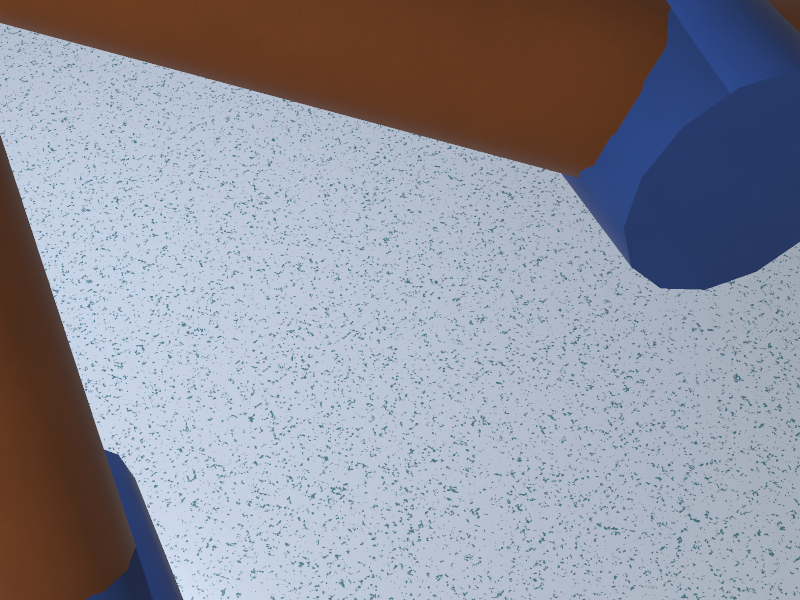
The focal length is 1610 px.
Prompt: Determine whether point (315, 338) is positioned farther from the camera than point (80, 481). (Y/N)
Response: Y

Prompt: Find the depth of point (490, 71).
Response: 55.0 cm, roughly.

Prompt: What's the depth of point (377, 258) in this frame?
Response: Depth: 117.4 cm.

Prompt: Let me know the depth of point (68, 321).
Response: I'd say 113.6 cm.

